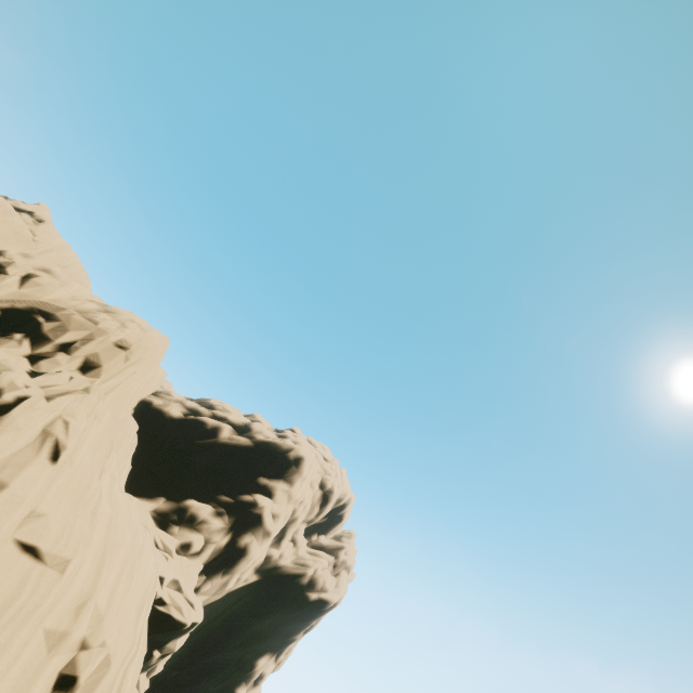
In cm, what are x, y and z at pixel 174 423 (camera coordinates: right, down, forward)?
(-1456, 657, 2939)

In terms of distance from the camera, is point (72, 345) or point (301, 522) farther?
point (301, 522)

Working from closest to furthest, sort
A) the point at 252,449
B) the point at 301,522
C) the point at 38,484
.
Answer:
the point at 38,484
the point at 252,449
the point at 301,522

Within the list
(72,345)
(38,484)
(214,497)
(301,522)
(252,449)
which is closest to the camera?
(38,484)

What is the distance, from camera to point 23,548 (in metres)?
9.71

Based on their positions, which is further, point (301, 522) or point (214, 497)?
point (301, 522)

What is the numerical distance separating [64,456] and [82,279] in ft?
96.8

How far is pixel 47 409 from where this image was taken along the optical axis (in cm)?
1285

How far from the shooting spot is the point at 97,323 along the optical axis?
800 inches

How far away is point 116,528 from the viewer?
13.3 metres

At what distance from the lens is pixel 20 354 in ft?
52.5

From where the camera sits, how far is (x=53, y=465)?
37.4 feet

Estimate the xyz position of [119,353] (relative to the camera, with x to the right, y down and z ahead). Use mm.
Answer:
(-12981, 403, 19828)

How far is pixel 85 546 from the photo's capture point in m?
11.4

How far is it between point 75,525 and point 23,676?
11.8 ft

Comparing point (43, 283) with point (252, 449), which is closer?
point (43, 283)

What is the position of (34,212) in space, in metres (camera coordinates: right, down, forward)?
(-32.23, -13.80, 35.75)

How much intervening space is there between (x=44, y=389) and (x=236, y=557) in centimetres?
1906

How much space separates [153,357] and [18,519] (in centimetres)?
1453

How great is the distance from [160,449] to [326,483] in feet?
56.9

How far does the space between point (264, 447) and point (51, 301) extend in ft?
62.2

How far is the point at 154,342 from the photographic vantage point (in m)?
24.0

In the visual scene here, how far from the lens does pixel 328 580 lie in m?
35.1
